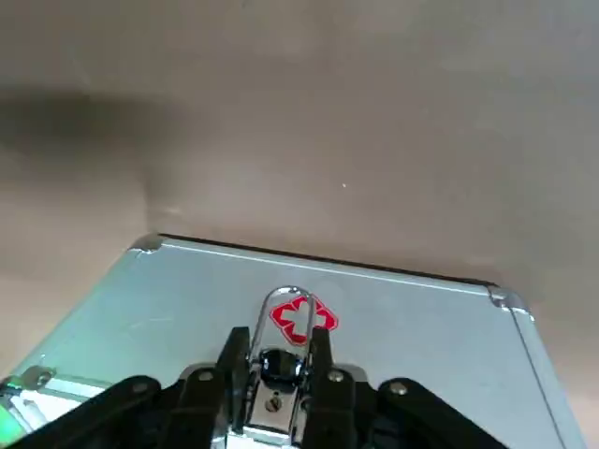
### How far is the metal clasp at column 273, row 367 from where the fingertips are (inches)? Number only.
0.5

